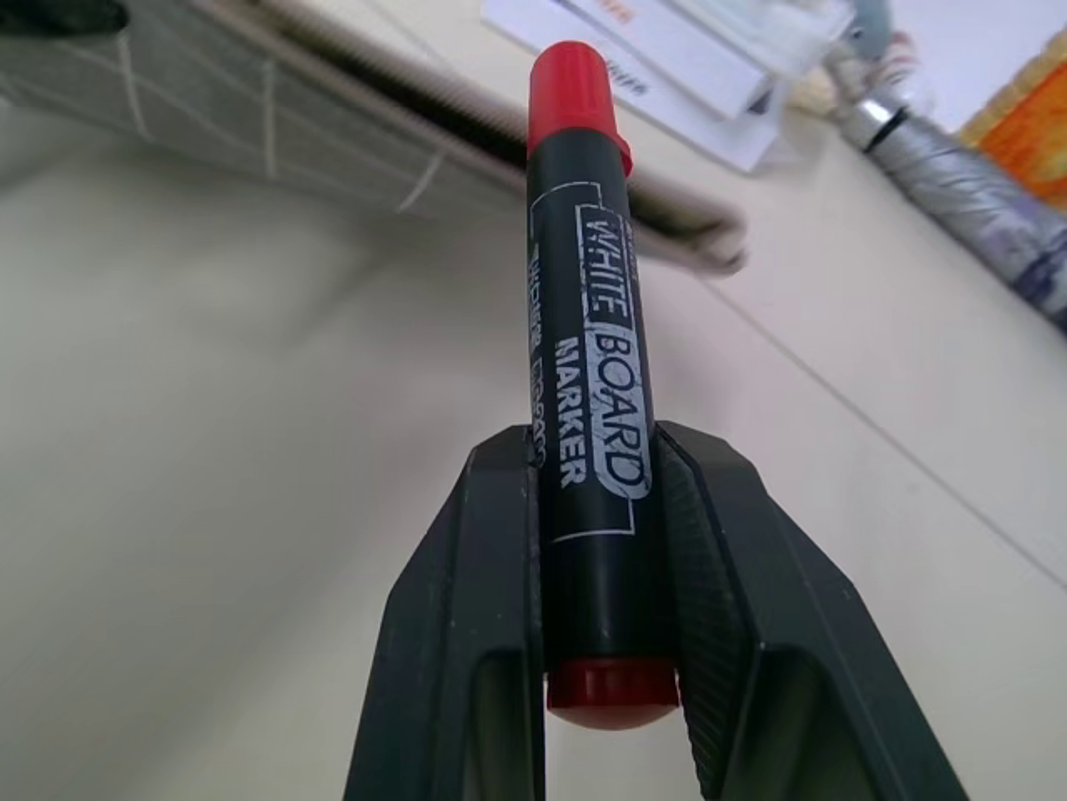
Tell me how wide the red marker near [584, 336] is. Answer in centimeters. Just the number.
1.6
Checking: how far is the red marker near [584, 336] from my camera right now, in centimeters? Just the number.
9.5
